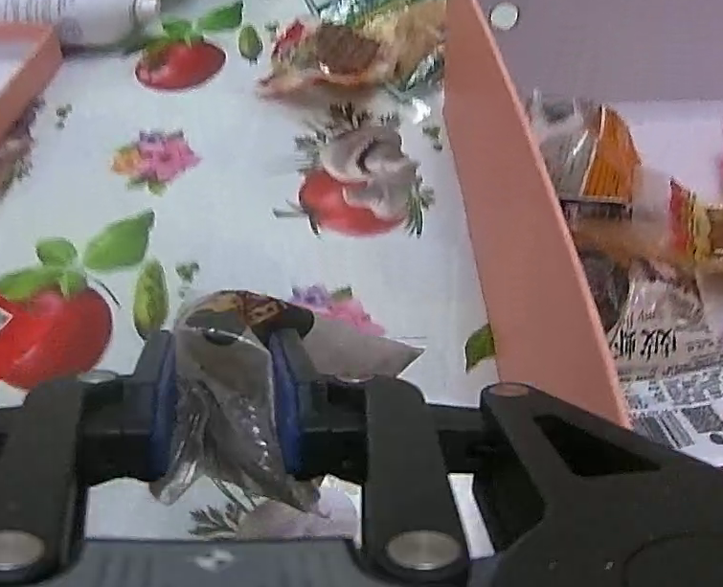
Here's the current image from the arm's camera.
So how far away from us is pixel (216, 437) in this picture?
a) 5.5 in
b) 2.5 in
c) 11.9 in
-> a
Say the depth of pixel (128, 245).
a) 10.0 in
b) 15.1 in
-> b
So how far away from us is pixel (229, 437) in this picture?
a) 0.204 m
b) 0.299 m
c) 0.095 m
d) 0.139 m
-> d
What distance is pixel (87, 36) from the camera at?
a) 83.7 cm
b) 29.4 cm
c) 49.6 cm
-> c
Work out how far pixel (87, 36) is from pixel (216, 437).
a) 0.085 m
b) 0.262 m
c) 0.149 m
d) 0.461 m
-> d
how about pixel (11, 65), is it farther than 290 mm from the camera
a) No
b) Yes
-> b
